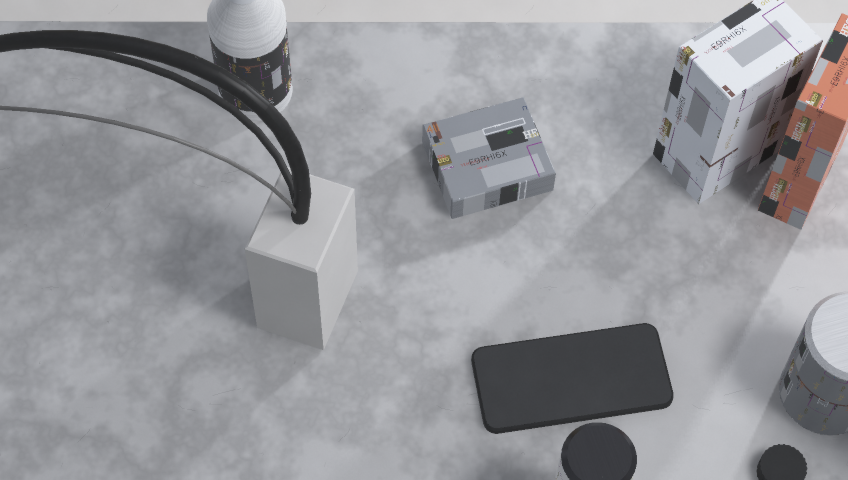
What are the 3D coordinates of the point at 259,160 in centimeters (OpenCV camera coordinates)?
(-13.9, -6.7, 150.0)

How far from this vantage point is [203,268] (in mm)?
1451

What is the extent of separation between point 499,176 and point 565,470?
12.37 inches

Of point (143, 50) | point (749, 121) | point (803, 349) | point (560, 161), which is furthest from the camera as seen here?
point (560, 161)

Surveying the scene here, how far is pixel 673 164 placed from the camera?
1.485 m

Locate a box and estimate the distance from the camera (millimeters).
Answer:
(811, 135), 1362 millimeters

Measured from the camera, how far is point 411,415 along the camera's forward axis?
139.2 cm

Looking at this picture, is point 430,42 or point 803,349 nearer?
point 803,349

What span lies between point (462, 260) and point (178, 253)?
9.16 inches

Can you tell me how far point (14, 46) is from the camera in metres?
1.259

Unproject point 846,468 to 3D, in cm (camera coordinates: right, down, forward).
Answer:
(32.7, 17.7, 137.5)

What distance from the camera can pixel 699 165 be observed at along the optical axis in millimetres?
1445

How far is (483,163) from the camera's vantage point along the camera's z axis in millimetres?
1467

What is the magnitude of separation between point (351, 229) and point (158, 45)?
0.245 meters

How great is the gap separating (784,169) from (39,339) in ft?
1.998

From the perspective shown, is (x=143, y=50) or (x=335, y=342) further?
(x=335, y=342)

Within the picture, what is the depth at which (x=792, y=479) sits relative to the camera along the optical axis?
1.353 m

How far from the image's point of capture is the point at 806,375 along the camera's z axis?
52.30 inches
